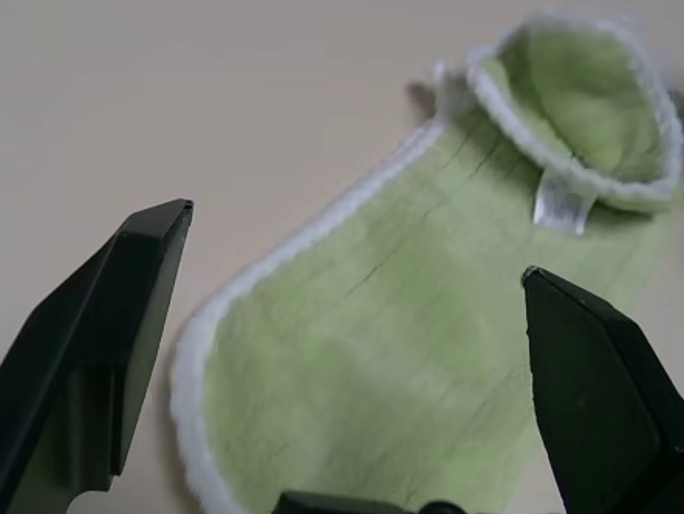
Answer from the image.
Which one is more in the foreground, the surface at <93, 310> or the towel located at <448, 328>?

The surface at <93, 310>

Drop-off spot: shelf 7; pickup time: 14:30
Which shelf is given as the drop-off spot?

The drop-off spot is shelf 7.

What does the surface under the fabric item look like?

It is a plain, smooth, pale beige surface.

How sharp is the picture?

Soft and slightly blurry.

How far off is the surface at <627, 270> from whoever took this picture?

26.7 centimetres

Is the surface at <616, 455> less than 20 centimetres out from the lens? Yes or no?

Yes

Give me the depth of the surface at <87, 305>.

8.6 centimetres

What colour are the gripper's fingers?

The gripper's fingers are black.

